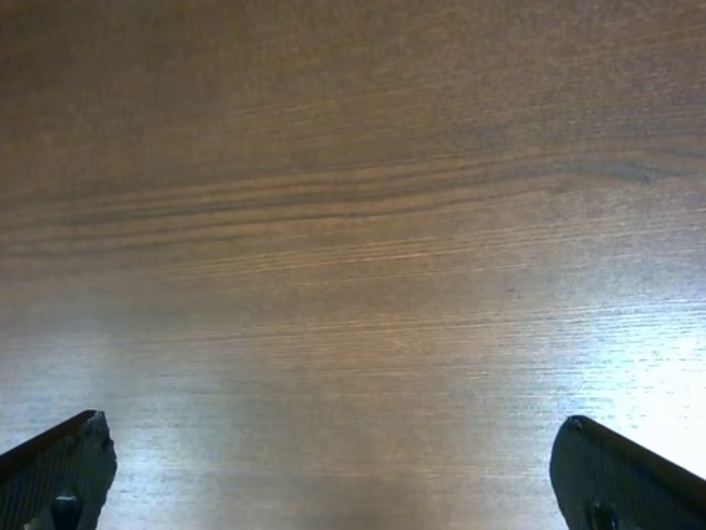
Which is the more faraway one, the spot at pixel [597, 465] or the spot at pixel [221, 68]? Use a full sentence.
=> Of the pair the spot at pixel [597, 465] and the spot at pixel [221, 68], the one farther out is the spot at pixel [221, 68].
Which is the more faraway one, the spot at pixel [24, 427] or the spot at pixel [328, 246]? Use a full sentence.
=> Of the pair the spot at pixel [24, 427] and the spot at pixel [328, 246], the one farther out is the spot at pixel [24, 427].
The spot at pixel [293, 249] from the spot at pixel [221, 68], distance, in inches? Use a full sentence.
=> The segment joining the spot at pixel [293, 249] and the spot at pixel [221, 68] has a length of 4.7 inches.
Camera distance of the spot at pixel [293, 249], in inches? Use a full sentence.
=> The spot at pixel [293, 249] lies at roughly 12.0 inches from the camera.
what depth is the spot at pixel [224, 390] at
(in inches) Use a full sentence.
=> The distance from the camera to the spot at pixel [224, 390] comes out to 13.2 inches.
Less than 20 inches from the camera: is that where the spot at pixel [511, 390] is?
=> yes
